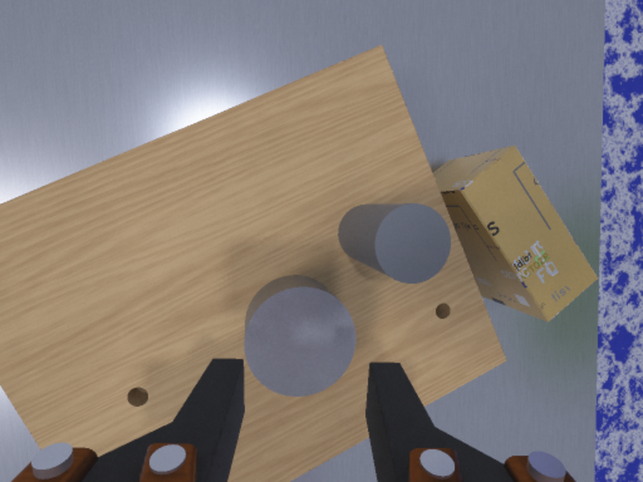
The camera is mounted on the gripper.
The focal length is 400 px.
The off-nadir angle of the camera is 11°.
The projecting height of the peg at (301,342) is 2.5 cm.
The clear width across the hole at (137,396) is 0.8 cm.
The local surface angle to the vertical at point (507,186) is 90°.
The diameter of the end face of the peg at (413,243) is 2.5 cm.
